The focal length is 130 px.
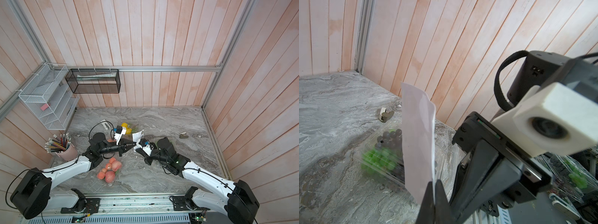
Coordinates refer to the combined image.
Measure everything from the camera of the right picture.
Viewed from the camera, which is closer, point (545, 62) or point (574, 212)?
point (545, 62)

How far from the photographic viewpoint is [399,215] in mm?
254

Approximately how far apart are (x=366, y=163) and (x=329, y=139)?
143 mm

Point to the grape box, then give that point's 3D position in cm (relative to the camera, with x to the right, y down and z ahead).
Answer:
(383,153), at (-15.5, 9.3, 28.1)

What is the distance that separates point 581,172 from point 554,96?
2.511 feet

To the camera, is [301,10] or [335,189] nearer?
[335,189]

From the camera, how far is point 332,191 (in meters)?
0.223

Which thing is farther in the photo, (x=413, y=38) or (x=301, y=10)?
(x=413, y=38)

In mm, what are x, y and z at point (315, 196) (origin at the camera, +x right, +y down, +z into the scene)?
(-247, 148, 204)

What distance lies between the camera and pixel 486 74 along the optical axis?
640mm

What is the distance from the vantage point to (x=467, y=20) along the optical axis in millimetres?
574

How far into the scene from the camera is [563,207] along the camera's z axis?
1.858 ft

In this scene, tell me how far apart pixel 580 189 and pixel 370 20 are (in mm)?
1189

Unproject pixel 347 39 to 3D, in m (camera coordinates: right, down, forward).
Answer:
(-0.474, -0.320, 0.546)

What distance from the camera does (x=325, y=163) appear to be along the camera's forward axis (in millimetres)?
251

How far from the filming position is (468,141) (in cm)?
15.7

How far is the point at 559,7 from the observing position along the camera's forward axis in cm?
54.0

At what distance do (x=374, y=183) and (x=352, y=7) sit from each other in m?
0.676
